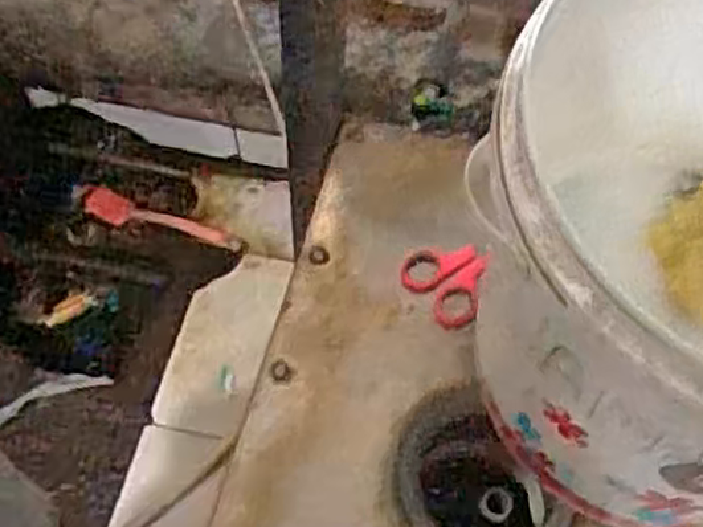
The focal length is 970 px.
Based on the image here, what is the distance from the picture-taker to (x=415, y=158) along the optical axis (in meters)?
0.81

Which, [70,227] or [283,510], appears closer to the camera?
[283,510]

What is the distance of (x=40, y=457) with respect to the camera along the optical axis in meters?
1.50

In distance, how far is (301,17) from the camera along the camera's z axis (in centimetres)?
129.2

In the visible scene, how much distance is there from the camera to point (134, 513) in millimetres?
1438

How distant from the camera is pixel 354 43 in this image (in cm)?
130.9

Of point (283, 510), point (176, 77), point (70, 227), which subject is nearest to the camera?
point (283, 510)

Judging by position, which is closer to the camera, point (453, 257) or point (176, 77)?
point (453, 257)

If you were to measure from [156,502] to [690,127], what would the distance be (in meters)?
0.99

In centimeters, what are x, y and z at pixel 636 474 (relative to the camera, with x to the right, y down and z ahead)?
(16.7, 12.3, 56.6)

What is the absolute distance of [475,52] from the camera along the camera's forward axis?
1263mm

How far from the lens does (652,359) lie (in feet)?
1.39

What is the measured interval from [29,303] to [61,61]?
0.42 metres

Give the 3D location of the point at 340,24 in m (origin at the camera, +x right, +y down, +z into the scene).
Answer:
(-0.013, -0.322, 1.286)

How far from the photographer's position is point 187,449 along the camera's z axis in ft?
4.73

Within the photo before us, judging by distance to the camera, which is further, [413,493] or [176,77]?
[176,77]

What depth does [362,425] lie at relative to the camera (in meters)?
0.72

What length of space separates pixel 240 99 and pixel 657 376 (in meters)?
1.09

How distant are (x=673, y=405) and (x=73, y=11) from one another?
1.16 meters

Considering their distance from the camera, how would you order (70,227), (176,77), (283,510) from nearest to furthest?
(283,510)
(176,77)
(70,227)

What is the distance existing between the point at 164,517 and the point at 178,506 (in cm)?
2.2

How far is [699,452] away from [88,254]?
1360mm

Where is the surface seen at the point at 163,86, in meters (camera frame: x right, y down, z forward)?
(-0.282, -0.271, 1.491)
